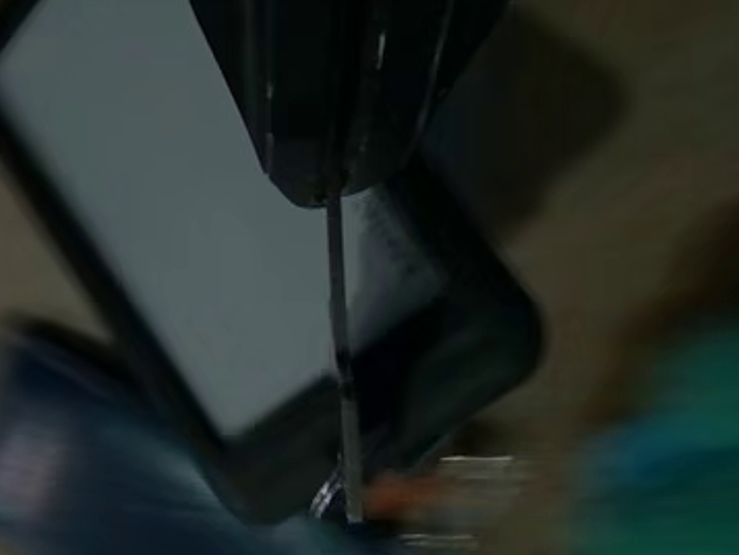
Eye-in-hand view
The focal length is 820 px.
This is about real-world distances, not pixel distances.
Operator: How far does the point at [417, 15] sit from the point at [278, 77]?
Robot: 1.3 cm.
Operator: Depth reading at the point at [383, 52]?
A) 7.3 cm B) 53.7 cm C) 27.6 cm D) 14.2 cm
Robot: A) 7.3 cm
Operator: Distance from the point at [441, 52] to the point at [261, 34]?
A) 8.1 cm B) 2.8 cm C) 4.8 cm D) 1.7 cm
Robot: D) 1.7 cm
